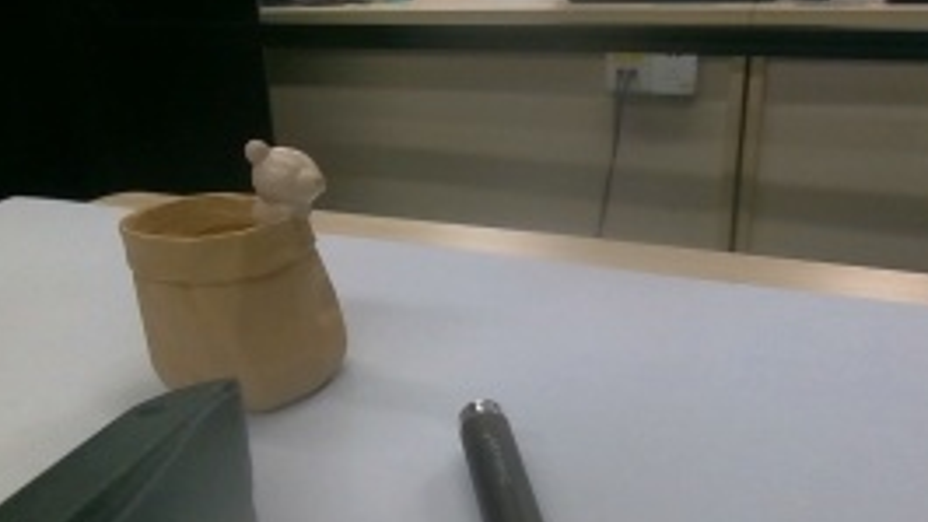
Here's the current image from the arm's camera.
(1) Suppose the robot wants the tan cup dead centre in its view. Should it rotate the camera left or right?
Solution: left
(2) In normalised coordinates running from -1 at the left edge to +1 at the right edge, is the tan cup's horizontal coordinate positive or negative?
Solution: negative
